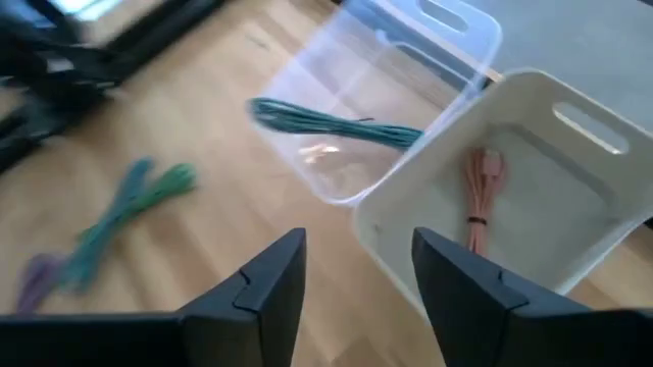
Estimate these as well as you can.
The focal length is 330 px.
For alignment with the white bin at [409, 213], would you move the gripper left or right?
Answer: right
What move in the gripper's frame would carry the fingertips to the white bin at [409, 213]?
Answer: right 6.2 centimetres, down 8.1 centimetres, forward 18.8 centimetres
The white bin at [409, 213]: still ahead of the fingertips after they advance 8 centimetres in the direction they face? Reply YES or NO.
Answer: YES
